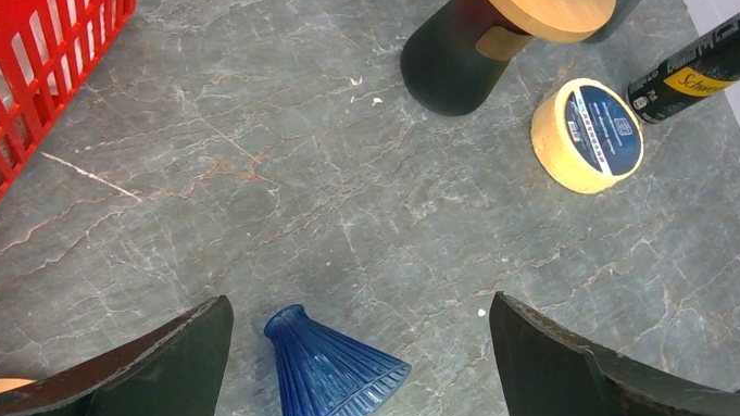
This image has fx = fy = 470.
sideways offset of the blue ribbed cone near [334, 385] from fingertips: left: 2 cm
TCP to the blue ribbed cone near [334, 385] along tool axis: 4 cm
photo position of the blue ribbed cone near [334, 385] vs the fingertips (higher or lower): lower
